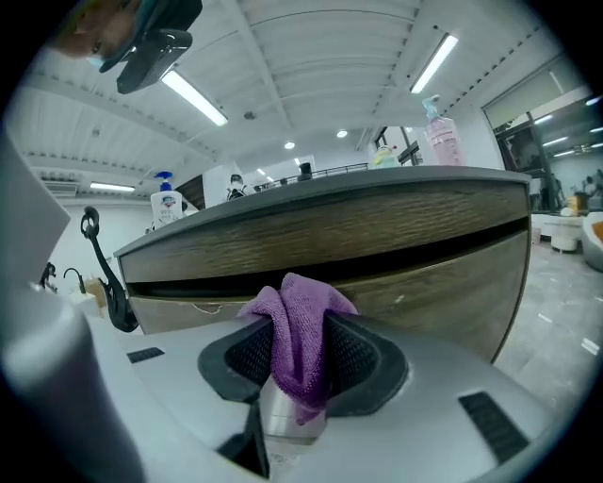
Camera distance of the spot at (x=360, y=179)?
I'd estimate 3.8 in.
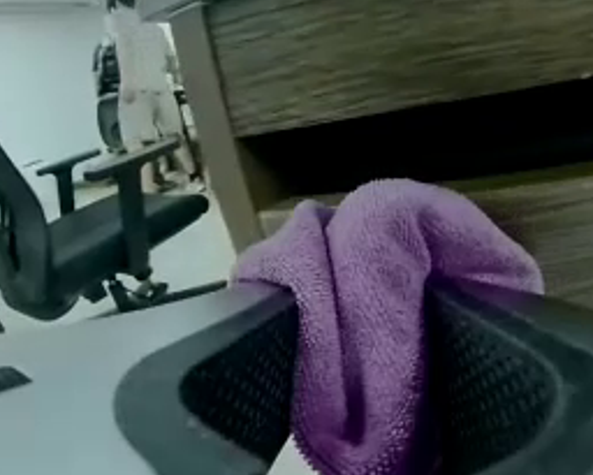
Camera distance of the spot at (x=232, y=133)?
I'd estimate 5.0 in.
